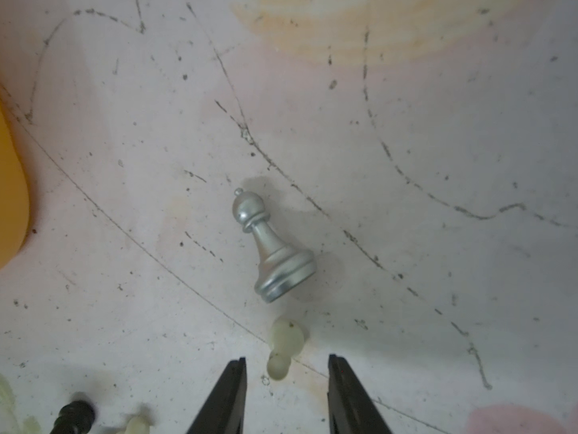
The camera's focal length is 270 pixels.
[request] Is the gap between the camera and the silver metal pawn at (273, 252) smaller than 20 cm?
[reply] yes
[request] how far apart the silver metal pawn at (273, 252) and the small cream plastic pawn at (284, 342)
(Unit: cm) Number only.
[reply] 4.3
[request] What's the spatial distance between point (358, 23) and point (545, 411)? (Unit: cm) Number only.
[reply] 15.4
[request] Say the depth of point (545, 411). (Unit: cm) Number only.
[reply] 10.5
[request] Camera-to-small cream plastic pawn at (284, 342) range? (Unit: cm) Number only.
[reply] 11.6
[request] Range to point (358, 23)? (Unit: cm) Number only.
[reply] 9.9
